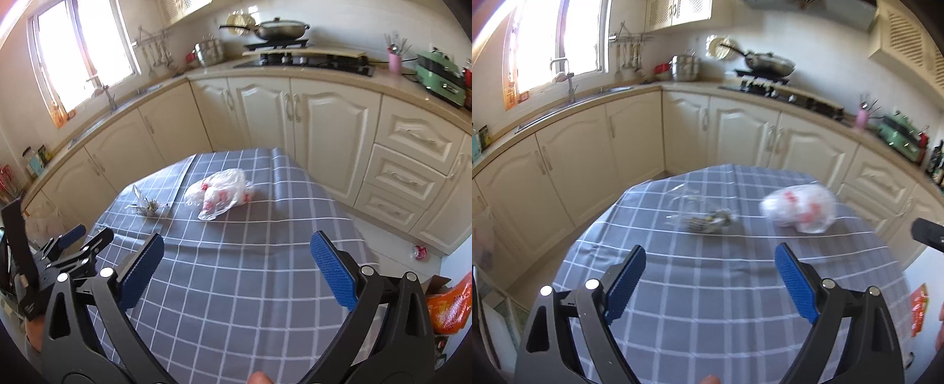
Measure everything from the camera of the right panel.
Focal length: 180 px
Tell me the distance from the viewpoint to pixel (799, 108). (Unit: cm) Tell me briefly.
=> Approximately 68.4 cm.
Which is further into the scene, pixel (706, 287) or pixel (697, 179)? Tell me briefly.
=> pixel (697, 179)
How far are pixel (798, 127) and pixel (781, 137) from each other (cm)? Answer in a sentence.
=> That's roughly 10.4 cm.
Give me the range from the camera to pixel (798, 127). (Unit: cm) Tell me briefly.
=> 73.5 cm or so.
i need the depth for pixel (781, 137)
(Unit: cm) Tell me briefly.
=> Looks like 81.3 cm.
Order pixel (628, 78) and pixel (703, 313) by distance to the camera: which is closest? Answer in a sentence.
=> It's pixel (703, 313).
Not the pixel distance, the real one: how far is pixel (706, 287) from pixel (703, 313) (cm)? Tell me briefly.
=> roughly 3.1 cm
